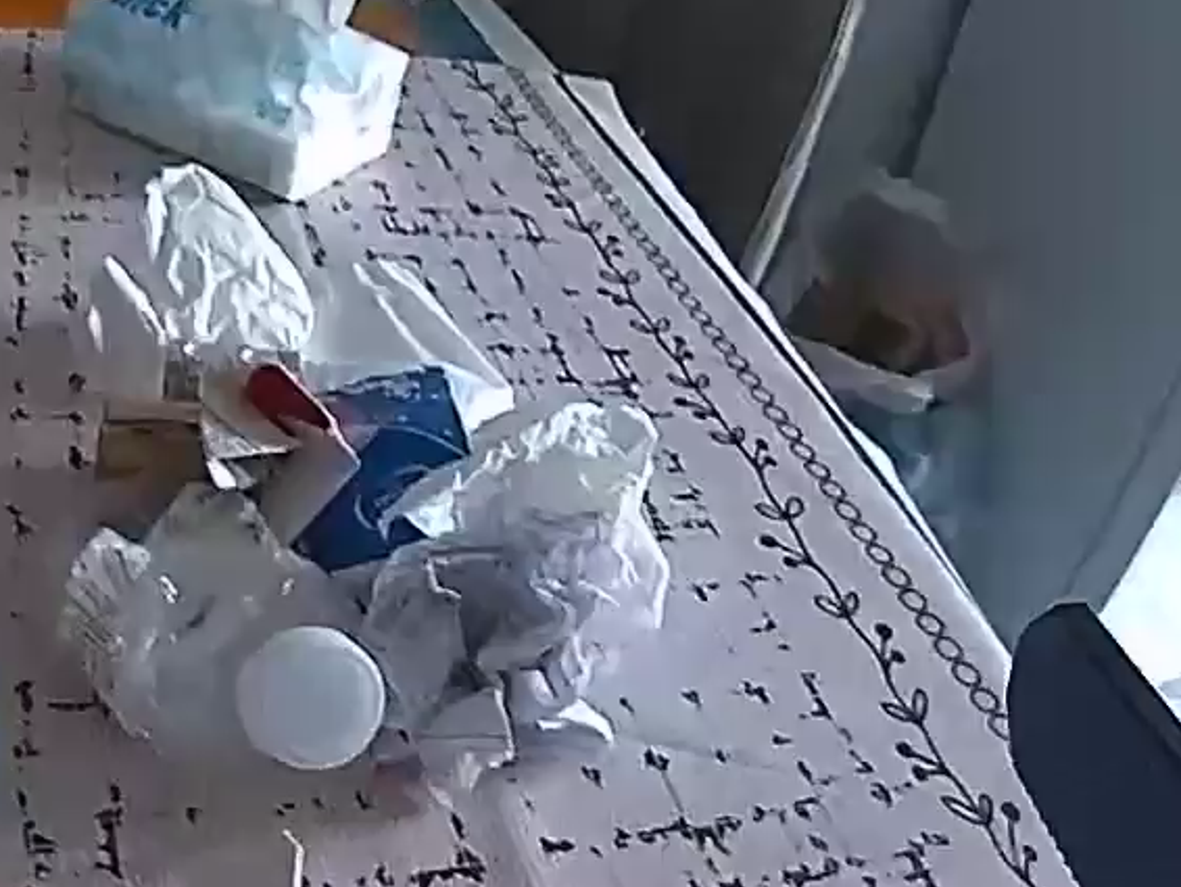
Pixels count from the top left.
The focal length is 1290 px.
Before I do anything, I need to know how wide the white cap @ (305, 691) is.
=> 3.3 cm
